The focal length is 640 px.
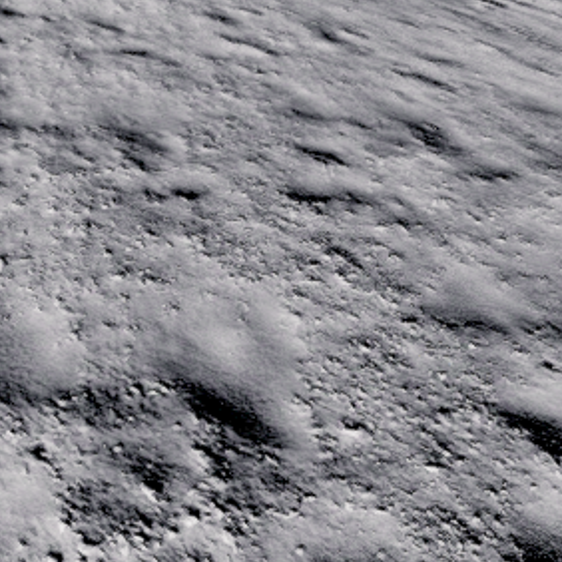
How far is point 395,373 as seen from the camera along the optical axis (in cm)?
542

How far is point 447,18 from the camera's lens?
45.5 feet

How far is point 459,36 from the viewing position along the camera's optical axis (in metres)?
13.0

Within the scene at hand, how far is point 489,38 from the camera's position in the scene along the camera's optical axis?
13194 millimetres

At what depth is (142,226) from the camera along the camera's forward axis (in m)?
6.31

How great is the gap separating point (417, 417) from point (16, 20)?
9095mm

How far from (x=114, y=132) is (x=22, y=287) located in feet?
9.74

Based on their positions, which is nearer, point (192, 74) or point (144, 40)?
point (192, 74)

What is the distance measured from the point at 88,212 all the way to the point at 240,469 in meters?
3.15

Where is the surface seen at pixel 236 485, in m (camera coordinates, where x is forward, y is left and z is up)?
(4.43, 0.32, -1.28)

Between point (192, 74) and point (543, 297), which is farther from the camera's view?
point (192, 74)

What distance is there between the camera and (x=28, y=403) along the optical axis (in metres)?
4.58

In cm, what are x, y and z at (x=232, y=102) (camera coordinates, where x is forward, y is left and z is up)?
(882, 71, 257)

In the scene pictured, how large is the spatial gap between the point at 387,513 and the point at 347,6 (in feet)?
38.2

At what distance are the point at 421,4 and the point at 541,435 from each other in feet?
39.5

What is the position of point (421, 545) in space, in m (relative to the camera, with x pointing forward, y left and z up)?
(4.38, -0.83, -1.57)

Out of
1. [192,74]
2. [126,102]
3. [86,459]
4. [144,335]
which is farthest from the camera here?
[192,74]

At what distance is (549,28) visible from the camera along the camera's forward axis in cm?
1457

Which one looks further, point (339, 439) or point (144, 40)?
point (144, 40)

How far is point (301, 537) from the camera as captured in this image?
14.0 ft

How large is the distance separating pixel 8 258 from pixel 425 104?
6.78 meters

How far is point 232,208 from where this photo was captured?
22.4 feet

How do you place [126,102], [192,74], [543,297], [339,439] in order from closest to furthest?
[339,439] → [543,297] → [126,102] → [192,74]
